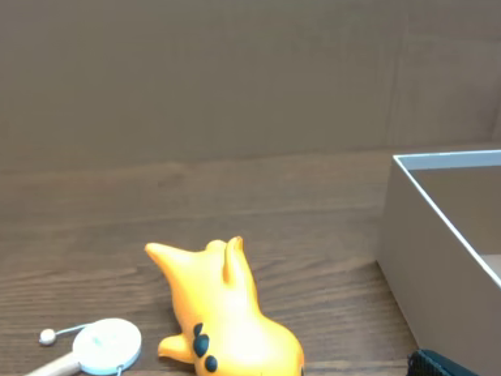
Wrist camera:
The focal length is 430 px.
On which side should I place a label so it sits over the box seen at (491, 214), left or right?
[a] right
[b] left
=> a
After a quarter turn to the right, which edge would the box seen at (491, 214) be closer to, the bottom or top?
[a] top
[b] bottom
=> b
